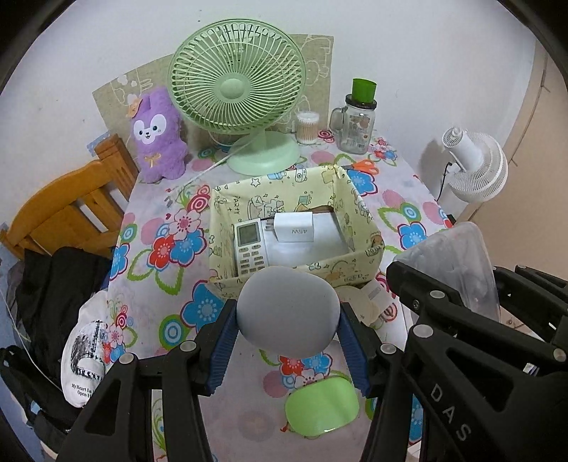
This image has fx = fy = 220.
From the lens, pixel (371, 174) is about forty-five centimetres away.
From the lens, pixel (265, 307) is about ten centimetres away.
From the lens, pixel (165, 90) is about thirty-four centimetres away.
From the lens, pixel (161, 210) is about forty-one centimetres away.
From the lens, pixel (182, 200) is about forty-two centimetres away.
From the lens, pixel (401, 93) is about forty-seven centimetres away.
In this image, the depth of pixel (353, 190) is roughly twenty-eight centimetres.
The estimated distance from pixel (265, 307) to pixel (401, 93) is seventy-two centimetres.
